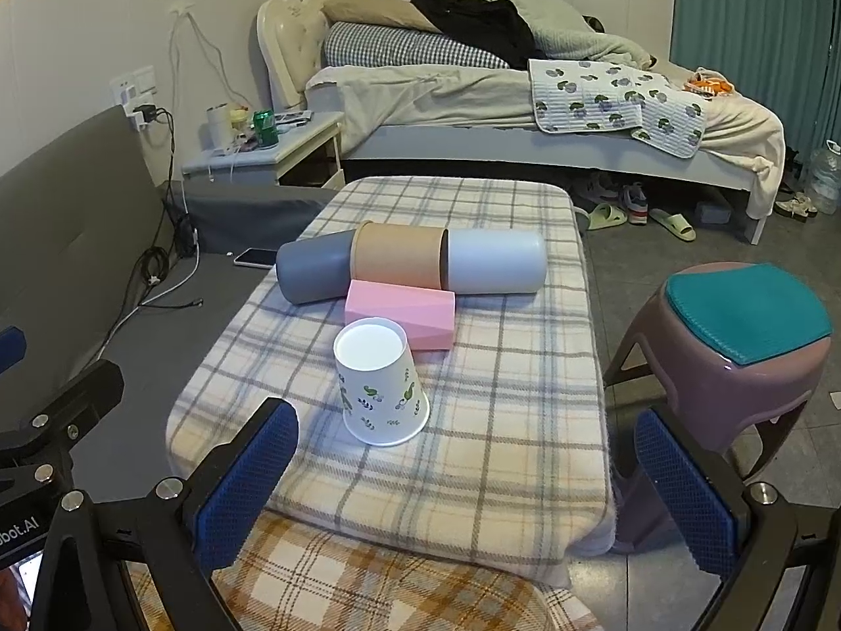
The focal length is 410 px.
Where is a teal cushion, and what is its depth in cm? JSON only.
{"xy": [755, 314], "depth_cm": 47.5}
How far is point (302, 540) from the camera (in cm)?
22.2
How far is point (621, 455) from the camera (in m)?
0.772
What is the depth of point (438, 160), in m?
1.503
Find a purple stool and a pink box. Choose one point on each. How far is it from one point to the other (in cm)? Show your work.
Purple stool: pixel (718, 397), depth ≈ 42.8 cm
Pink box: pixel (422, 311), depth ≈ 35.2 cm
Offset across the image ≈ 37.5 cm
Depth offset = 42.8 - 35.2 = 7.6 cm
Total distance = √(offset across the image² + depth offset²) = √(37.5² + 7.6²) = 38.3 cm
